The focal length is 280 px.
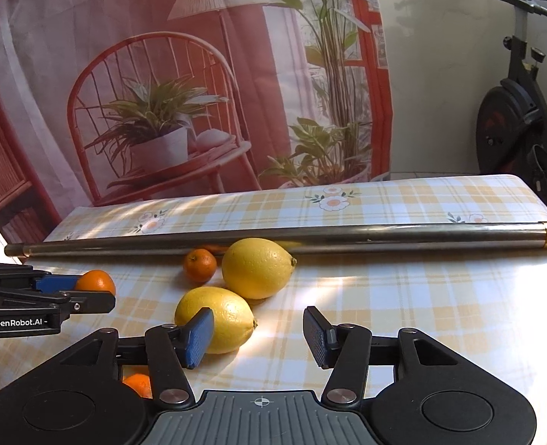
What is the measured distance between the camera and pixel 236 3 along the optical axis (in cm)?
50.7

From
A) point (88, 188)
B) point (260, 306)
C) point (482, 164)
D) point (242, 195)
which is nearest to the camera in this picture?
point (260, 306)

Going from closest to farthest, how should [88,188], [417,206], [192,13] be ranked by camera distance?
[417,206], [192,13], [88,188]

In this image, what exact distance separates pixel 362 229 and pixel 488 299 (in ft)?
0.460

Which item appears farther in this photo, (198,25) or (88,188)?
(88,188)

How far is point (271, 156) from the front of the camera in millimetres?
761

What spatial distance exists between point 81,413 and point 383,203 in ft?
1.166

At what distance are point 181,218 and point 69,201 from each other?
1.326ft

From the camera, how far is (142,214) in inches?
17.32

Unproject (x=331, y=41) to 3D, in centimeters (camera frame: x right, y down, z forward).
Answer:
(15.9, -48.6, 64.1)

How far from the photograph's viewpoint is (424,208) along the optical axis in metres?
0.315

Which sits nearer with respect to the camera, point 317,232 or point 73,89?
point 317,232

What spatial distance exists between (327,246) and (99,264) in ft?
1.020

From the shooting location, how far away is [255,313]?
24.1 centimetres

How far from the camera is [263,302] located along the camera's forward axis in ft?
0.817

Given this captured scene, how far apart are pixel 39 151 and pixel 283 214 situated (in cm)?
58.4

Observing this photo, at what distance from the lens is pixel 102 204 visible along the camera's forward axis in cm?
62.1

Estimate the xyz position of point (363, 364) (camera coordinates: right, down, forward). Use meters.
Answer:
(0.025, 0.037, 0.067)

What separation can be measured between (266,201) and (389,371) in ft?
0.903

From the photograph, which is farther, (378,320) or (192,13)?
(192,13)

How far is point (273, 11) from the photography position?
1.802 ft

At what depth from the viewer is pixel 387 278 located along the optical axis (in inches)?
9.51

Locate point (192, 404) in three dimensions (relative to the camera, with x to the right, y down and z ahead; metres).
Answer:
(-0.018, 0.040, 0.051)
